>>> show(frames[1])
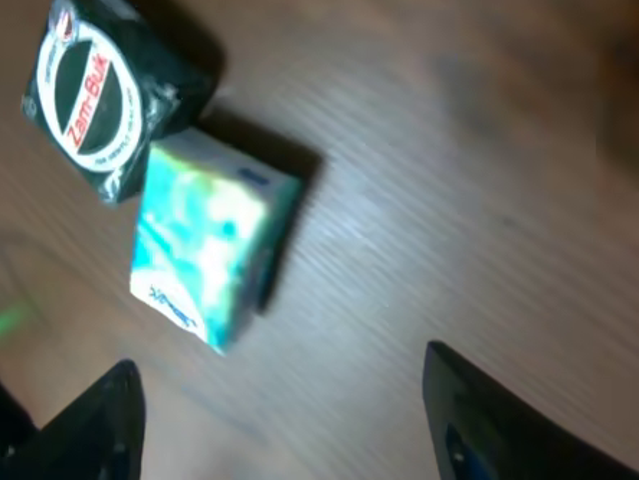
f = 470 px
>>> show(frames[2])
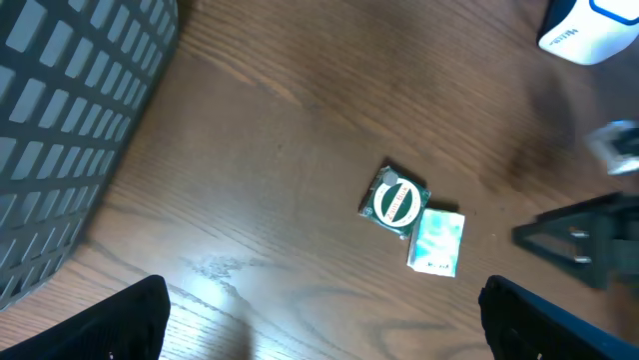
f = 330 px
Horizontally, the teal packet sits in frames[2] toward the right.
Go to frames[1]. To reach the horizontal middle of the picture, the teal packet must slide right.
